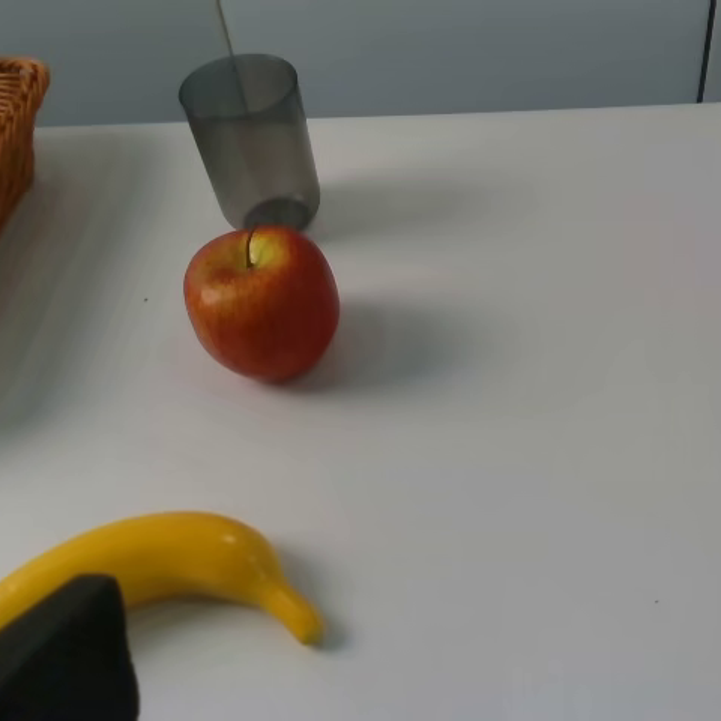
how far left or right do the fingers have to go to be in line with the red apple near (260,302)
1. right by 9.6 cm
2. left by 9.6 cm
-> 2
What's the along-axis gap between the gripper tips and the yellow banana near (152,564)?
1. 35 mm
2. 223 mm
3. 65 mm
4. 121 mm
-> 2
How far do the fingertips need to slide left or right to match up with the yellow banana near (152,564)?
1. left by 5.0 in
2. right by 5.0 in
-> 1
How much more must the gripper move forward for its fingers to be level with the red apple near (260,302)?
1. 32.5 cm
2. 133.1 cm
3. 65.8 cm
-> 1
